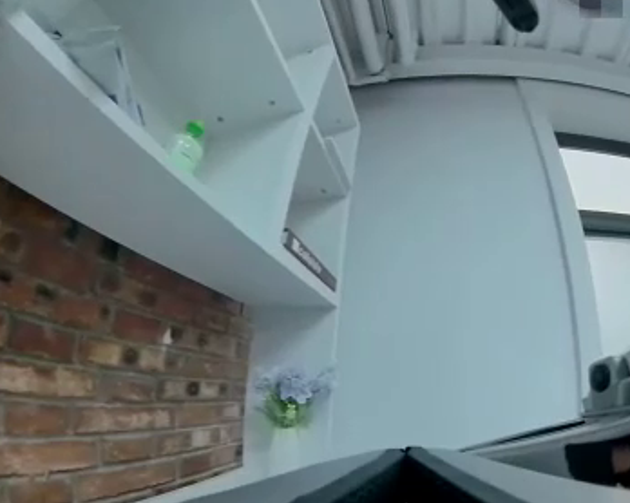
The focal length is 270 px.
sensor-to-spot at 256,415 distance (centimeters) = 63.6
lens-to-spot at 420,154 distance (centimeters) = 120.5
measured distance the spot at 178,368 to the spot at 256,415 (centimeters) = 22.4
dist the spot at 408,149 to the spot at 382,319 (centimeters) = 82.4
